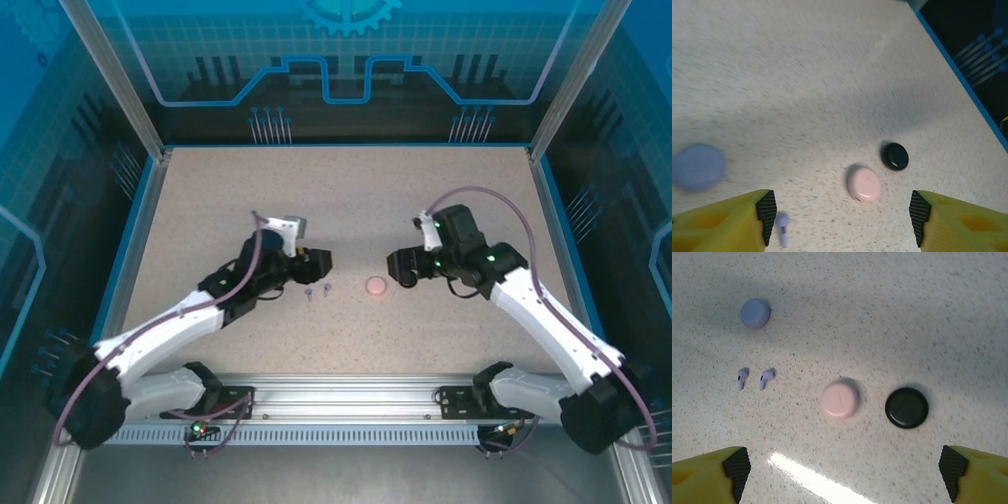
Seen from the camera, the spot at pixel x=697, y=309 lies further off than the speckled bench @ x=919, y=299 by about 0.120 meters.
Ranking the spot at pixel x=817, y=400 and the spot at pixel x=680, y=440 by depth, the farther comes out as the spot at pixel x=680, y=440.
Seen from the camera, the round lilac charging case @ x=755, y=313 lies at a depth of 0.321 meters.
